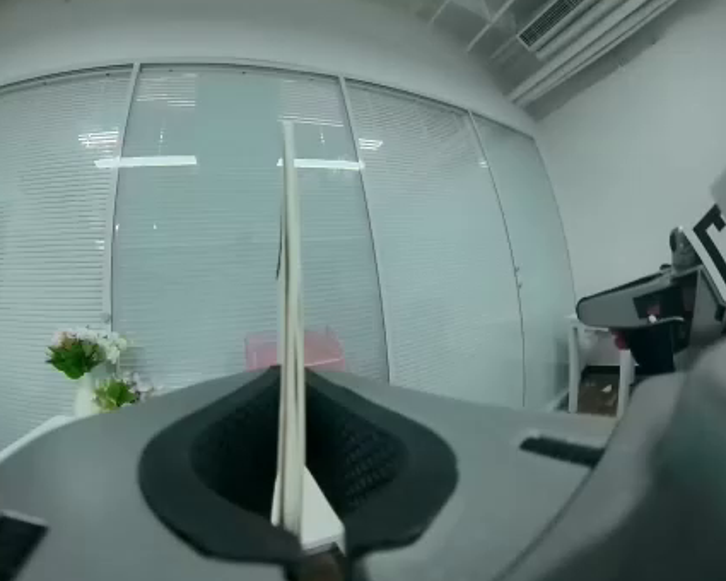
Input: Tell me the distance from the camera to pixel (144, 110).
[A] 26.4 in [B] 41.7 in
Output: [A]
Input: Estimate the true distance between pixel (299, 113) and pixel (226, 33).
[A] 49.7 in [B] 28.4 in
Output: [B]
Input: distance camera pixel (356, 181)
[A] 45.8 in [B] 71.4 in
Output: [A]
Input: Tell me how far into the scene pixel (431, 65) sits, measured from the camera.
[A] 126.1 in [B] 64.3 in
Output: [B]
Input: closest to cam between pixel (299, 113) and pixel (187, 274)?
[A] pixel (299, 113) [B] pixel (187, 274)
Output: [B]
